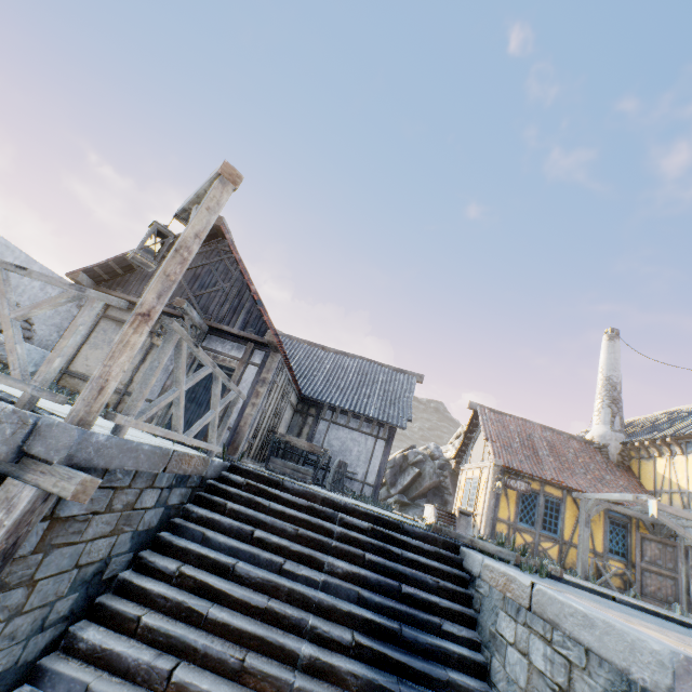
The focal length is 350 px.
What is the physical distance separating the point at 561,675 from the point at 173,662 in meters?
3.68

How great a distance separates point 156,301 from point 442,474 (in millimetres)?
22055

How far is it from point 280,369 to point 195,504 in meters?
4.93

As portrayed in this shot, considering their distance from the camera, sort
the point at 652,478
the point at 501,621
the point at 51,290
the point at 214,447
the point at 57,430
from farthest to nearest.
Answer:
the point at 652,478 > the point at 51,290 > the point at 214,447 > the point at 501,621 > the point at 57,430

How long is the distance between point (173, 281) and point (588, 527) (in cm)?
1600

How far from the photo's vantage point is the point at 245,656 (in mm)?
3654

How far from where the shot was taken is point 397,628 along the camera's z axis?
432cm

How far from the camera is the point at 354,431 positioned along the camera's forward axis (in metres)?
13.9

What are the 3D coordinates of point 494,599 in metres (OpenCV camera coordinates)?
(1.93, 3.29, 4.50)

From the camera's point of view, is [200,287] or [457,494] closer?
[200,287]

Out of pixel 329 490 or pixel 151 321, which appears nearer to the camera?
pixel 151 321

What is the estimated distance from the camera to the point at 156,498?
438 centimetres

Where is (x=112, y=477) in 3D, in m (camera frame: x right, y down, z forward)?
(-2.30, 1.30, 3.42)

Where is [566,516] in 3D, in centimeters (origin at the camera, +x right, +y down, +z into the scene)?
(840, 650, 1320)

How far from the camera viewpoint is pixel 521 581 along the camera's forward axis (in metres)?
3.95

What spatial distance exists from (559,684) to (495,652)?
128cm

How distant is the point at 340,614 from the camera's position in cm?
436

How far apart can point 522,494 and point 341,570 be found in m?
11.3

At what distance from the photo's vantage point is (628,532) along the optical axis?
13.0 metres

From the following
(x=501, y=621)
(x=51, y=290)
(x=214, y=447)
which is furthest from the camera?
(x=51, y=290)

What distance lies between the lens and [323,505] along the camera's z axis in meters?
6.19

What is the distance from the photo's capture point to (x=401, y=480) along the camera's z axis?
72.7ft

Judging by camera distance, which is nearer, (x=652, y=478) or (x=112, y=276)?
(x=112, y=276)
